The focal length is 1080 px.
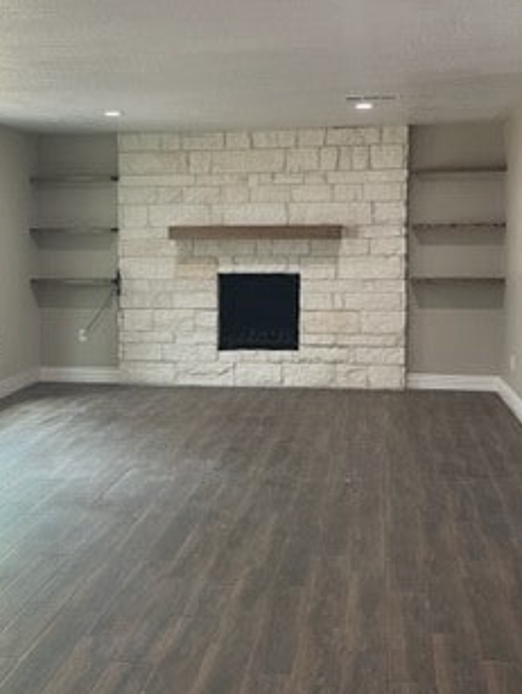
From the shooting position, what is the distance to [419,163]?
9.34 meters

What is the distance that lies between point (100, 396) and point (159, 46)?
14.2ft

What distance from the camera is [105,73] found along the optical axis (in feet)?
19.5

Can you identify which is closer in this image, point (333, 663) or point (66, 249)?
point (333, 663)

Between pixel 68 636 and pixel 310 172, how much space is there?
20.8 feet

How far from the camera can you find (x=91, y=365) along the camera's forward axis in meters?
9.80

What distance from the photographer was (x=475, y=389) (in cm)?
934

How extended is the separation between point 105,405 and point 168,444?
5.33 feet

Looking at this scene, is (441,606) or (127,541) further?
(127,541)

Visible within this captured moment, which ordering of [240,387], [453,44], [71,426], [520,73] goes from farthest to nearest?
[240,387]
[71,426]
[520,73]
[453,44]

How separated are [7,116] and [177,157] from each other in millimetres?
1885

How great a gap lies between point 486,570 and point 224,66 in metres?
2.97

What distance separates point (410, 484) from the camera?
5.91 metres

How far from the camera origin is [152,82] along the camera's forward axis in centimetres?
632

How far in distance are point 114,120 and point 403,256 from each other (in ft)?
8.95

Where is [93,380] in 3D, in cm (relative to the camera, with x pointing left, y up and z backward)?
(153, -31, -972)

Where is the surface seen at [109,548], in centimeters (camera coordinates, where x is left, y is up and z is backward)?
(66, -87, -465)

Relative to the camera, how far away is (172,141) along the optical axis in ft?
31.1

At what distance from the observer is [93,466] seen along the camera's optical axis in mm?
6264

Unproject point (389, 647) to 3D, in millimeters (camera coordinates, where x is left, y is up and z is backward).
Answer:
(-413, -975, -3588)

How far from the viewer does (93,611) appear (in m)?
3.86

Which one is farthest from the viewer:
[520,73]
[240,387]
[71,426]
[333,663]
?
[240,387]

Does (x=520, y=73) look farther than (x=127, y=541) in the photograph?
Yes
